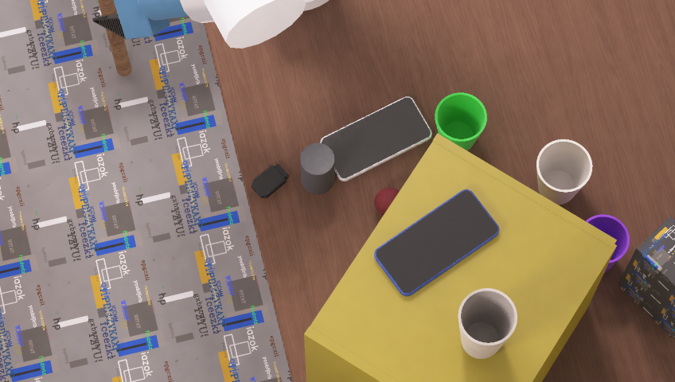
Prompt: How far is the cup at (485, 321) from me, looking through this camera?
Response: 2.27 m.

Prompt: What's the distance from my viewpoint to the spot at pixel (631, 171)?
Response: 2.64 m.

Prompt: From the camera, how far is the phone at (377, 138)?
Response: 2.64 m.

